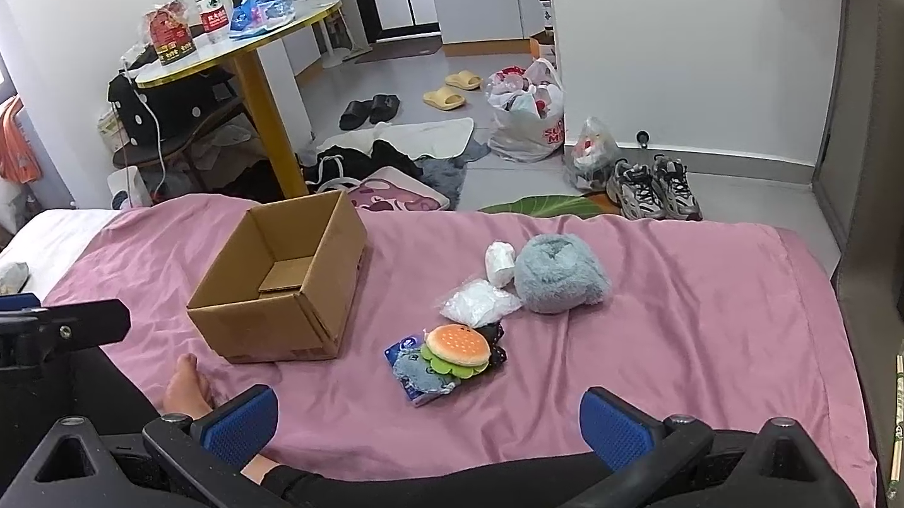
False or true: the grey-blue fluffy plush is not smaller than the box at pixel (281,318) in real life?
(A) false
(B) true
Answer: A
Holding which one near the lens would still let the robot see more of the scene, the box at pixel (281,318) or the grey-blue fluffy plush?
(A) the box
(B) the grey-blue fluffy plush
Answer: B
